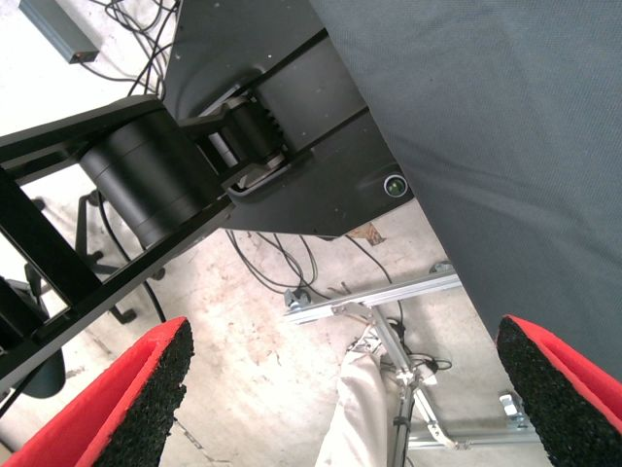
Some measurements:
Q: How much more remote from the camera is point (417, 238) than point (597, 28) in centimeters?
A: 106.6 cm
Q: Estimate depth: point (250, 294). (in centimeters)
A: 160.4 cm
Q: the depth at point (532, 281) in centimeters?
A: 20.7 cm
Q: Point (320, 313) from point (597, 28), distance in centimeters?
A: 127.7 cm
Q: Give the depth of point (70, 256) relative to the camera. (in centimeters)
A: 32.2 cm
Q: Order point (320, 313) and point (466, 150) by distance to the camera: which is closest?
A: point (466, 150)
